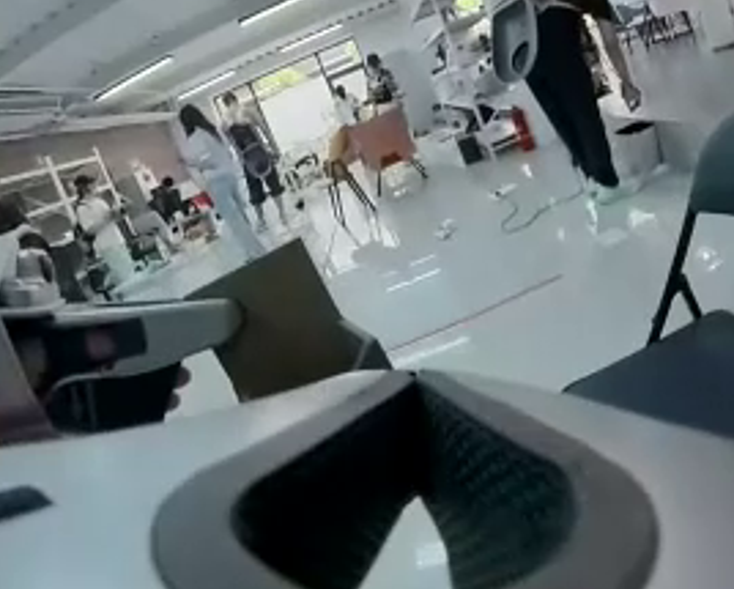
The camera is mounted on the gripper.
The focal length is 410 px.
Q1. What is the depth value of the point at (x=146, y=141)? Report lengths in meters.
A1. Around 4.257 meters

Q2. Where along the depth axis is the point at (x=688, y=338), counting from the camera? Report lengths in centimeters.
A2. Around 63.8 centimeters

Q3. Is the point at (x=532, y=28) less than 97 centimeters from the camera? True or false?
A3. False

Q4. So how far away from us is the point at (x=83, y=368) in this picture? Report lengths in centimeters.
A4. Around 19.8 centimeters

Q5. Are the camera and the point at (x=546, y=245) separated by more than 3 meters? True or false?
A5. False

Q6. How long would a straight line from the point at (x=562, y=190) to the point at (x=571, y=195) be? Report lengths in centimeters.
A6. Around 12.6 centimeters

